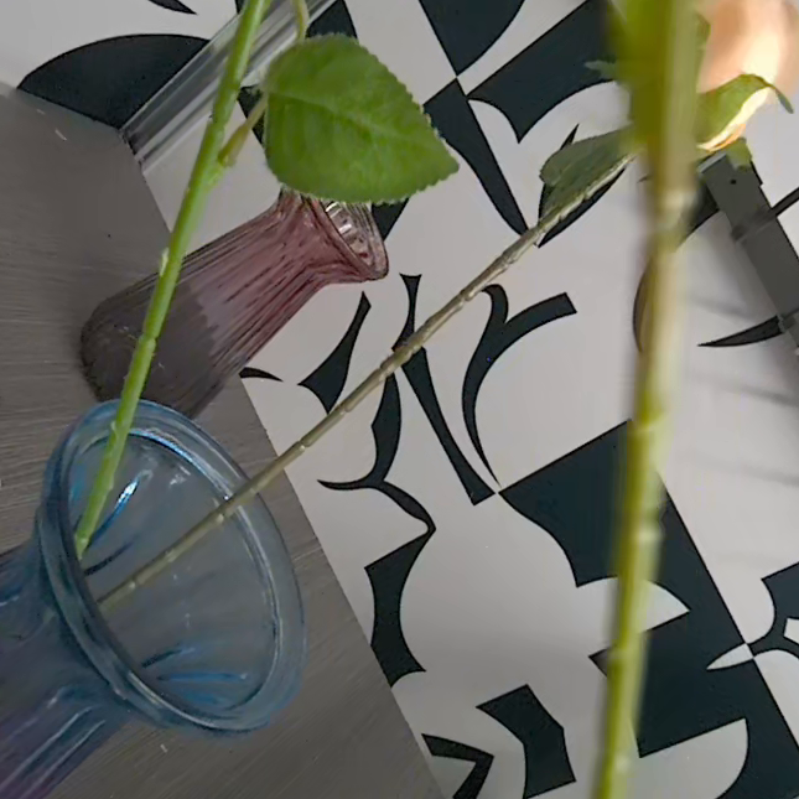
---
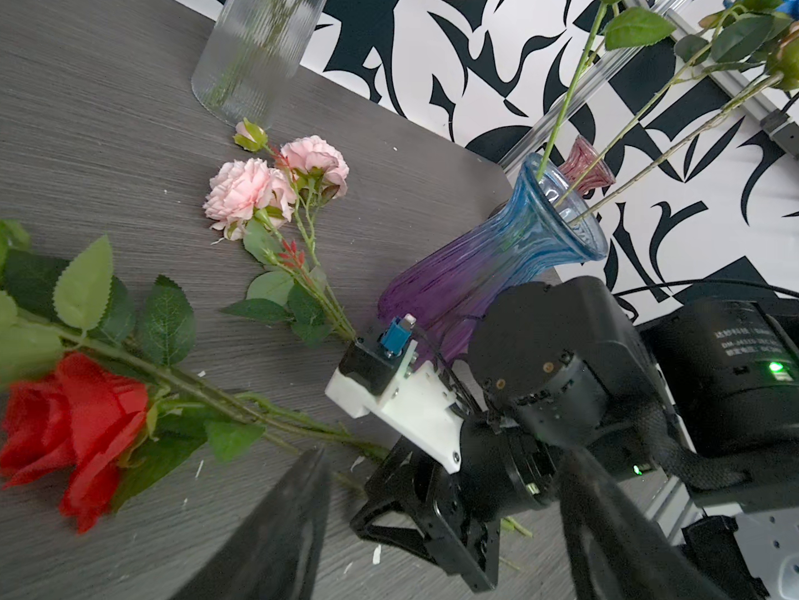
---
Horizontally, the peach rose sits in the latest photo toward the left.
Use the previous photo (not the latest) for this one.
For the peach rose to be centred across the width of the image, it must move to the left.
